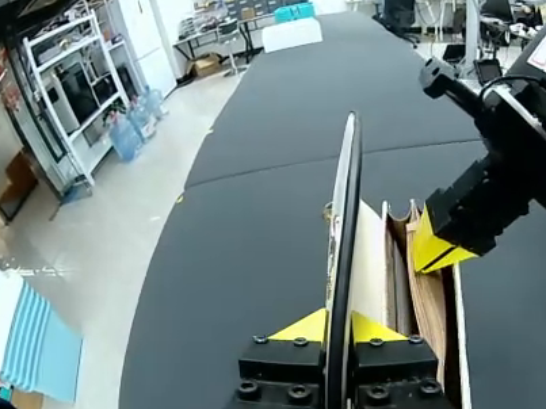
Input: Judge whether the point at x=213, y=72 lies more than 200 cm away from the camera.
Output: yes
Input: what is distance of the point at x=430, y=172 to the camera
Output: 41.9 cm
Input: How much distance lies between the point at x=397, y=83 and the point at x=233, y=299, point to point?
Output: 70.5 cm
Input: Guess how far the point at x=397, y=83 is from the lens.
Output: 70.6 cm
Input: What's the camera's distance to the point at x=416, y=39?
Output: 364.2 cm
